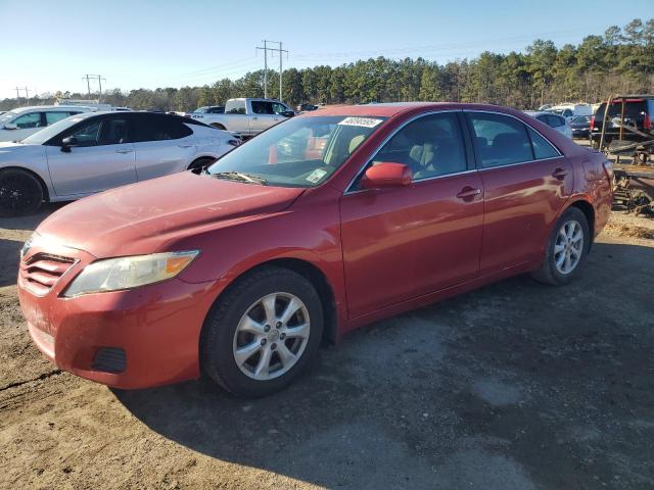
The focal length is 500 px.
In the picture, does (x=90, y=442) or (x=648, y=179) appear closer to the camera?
(x=90, y=442)

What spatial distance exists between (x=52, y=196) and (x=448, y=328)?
6.50m

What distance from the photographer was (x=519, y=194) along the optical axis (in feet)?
13.2

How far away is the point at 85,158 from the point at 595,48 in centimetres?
8547

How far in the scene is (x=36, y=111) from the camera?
1386 cm

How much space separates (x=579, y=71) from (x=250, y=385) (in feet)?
277

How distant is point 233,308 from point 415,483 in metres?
1.20

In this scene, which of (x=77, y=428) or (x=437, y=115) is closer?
(x=77, y=428)

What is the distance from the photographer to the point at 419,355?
3.41 metres

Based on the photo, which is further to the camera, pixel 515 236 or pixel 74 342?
pixel 515 236

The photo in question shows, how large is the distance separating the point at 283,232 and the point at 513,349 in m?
1.86

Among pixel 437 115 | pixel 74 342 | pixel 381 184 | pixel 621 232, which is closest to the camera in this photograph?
pixel 74 342

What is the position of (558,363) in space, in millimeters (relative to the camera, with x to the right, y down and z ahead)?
(1522, 783, 3316)

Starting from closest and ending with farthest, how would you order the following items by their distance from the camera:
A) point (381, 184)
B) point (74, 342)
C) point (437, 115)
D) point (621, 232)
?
point (74, 342)
point (381, 184)
point (437, 115)
point (621, 232)

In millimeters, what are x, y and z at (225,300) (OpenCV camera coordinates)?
(-528, 289, 2617)

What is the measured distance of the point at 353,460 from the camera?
2.39 m

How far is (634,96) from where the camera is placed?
13.4m

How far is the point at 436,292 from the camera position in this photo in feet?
12.0

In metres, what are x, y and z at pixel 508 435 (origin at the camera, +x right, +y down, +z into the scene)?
(0.93, 0.98, 2.59)

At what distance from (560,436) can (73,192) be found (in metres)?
7.44

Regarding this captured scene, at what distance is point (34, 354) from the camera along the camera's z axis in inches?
134

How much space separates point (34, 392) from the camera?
9.72 ft

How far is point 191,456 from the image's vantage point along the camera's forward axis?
95.7 inches
